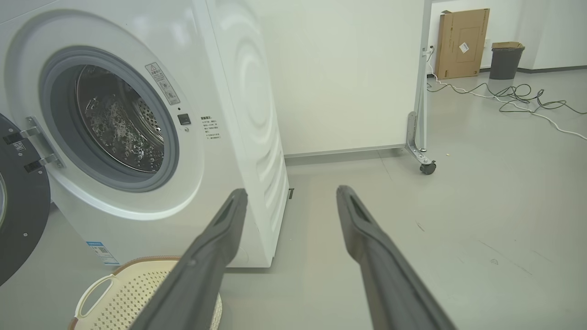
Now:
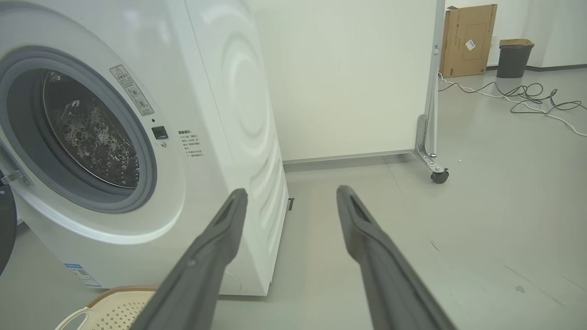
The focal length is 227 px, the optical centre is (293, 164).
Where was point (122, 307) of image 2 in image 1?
[142, 276]
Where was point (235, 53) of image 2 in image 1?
[245, 54]
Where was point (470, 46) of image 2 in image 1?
[464, 49]
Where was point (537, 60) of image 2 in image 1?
[528, 63]
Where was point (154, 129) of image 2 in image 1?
[179, 116]
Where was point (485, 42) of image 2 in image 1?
[479, 45]
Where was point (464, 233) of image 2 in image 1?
[447, 216]
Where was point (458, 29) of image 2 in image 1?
[452, 32]
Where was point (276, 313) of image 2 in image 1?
[278, 283]
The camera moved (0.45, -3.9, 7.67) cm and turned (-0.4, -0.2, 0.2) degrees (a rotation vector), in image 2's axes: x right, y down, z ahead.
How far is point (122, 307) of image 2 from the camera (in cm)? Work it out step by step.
Match in image 1: (142, 276)
Lens distortion: too large to triangulate
Depth: about 50.5 cm
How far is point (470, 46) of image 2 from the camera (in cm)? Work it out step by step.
Match in image 1: (464, 49)
Lens distortion: too large to triangulate
Depth: about 232.8 cm
